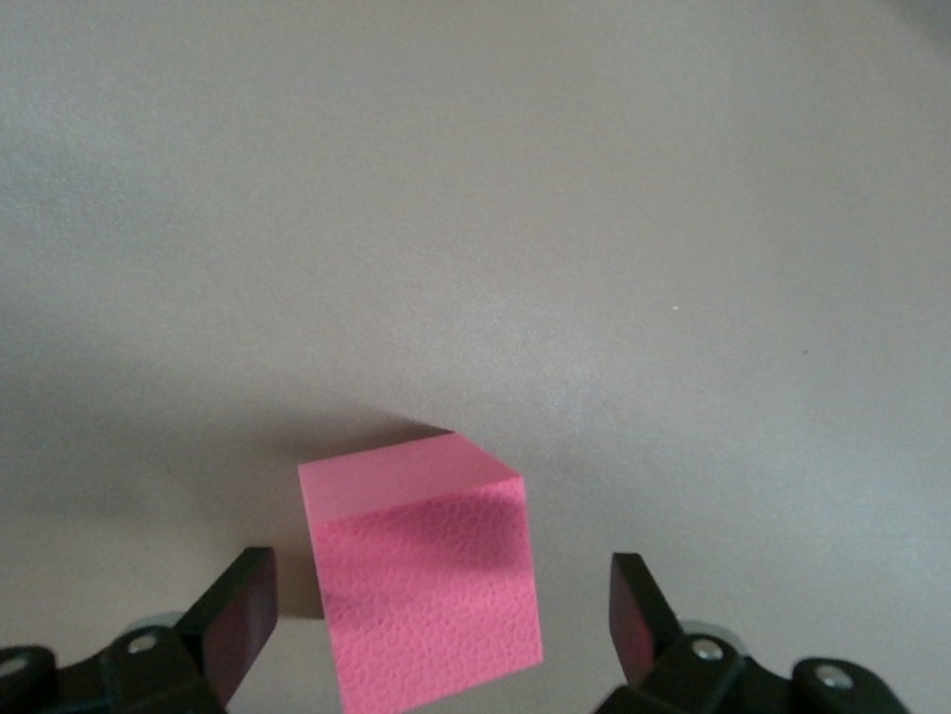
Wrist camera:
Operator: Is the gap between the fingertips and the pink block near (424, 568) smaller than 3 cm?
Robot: Yep.
